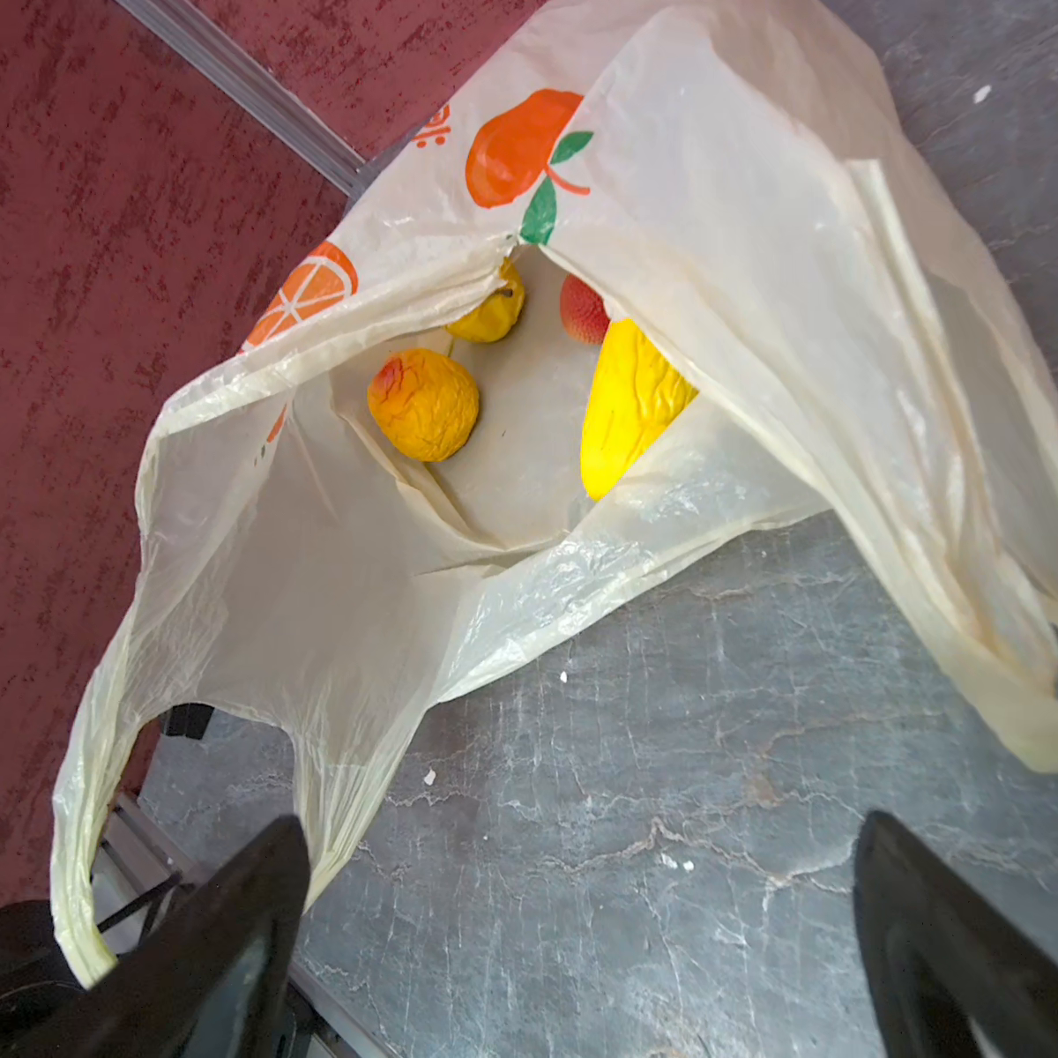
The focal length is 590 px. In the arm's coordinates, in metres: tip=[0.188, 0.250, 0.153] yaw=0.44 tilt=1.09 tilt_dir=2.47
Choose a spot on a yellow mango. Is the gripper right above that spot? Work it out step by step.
Yellow mango: at (637, 398)
Going straight down, the gripper lands at: (859, 846)
Offset right in the picture ≈ -0.049 m
Offset up in the picture ≈ 0.164 m
Picture right, in the arm's axes = (cos(yaw), sin(yaw)) = (cos(0.44), sin(0.44)) = (0.905, 0.426)
Picture up, in the arm's axes = (-sin(yaw), cos(yaw)) = (-0.426, 0.905)
Move = offset right × picture right + offset up × picture up = -0.049 × (0.905, 0.426) + 0.164 × (-0.426, 0.905) = (-0.114, 0.128) m
Target = tip + move = (0.188, 0.250) + (-0.114, 0.128) = (0.074, 0.378) m
Distance to move = √((-0.114)² + 0.128²) = 0.171 m
Lined up (within 0.02 m)? 0.171 ≥ 0.02, so no
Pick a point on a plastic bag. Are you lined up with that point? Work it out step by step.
Plastic bag: at (796, 211)
Going straight down, the gripper lands at: (859, 846)
Offset right in the picture ≈ 0.047 m (measured in the arm's xy plane; from this camera angle, the point appears left of the landing spot)
Offset up in the picture ≈ 0.121 m
Picture right, in the arm's axes = (cos(yaw), sin(yaw)) = (cos(0.44), sin(0.44)) = (0.905, 0.426)
Picture up, in the arm's axes = (-sin(yaw), cos(yaw)) = (-0.426, 0.905)
Move = offset right × picture right + offset up × picture up = 0.047 × (0.905, 0.426) + 0.121 × (-0.426, 0.905) = (-0.009, 0.130) m
Target = tip + move = (0.188, 0.250) + (-0.009, 0.130) = (0.179, 0.380) m
Distance to move = √((-0.009)² + 0.130²) = 0.130 m
Lined up (within 0.02 m)? 0.130 ≥ 0.02, so no
